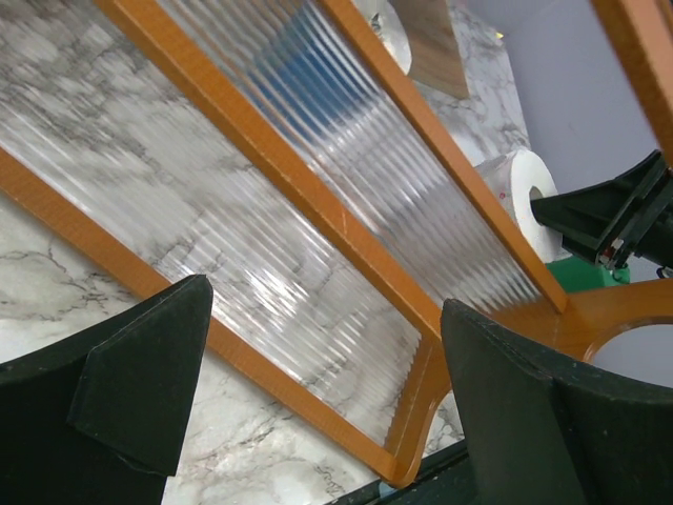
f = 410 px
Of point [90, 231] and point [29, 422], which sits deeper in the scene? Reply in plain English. Point [90, 231], it's more distant.
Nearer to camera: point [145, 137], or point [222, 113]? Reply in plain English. Pretty sure it's point [222, 113].
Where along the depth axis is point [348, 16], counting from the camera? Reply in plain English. Roughly 254 millimetres.
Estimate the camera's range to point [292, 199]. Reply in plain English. Roughly 203 millimetres.
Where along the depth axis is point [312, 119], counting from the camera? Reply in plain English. Looks like 232 millimetres.
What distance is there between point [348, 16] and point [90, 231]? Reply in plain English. I'd say 212 millimetres.
